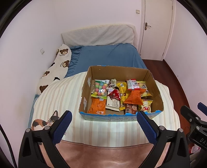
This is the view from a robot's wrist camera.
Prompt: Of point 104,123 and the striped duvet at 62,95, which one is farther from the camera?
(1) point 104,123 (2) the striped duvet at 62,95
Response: (2)

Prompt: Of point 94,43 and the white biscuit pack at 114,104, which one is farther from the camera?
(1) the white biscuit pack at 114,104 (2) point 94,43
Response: (2)

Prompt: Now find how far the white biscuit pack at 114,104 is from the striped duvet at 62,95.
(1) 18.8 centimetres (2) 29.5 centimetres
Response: (2)

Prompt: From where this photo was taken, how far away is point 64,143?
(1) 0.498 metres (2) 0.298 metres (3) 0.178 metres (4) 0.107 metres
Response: (2)

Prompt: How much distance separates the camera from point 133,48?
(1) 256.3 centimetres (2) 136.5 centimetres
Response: (2)

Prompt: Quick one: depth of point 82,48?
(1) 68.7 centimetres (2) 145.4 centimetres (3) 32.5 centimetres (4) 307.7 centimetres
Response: (2)

